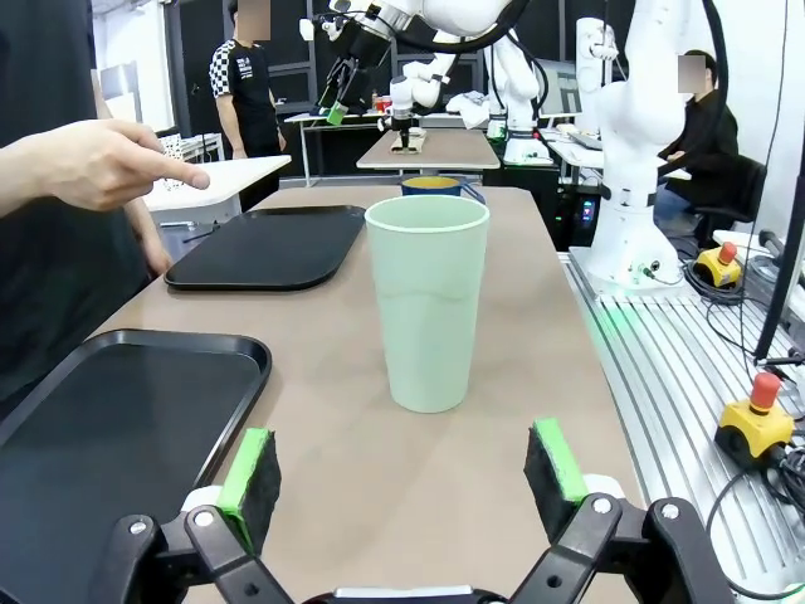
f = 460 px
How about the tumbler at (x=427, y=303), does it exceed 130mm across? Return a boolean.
False
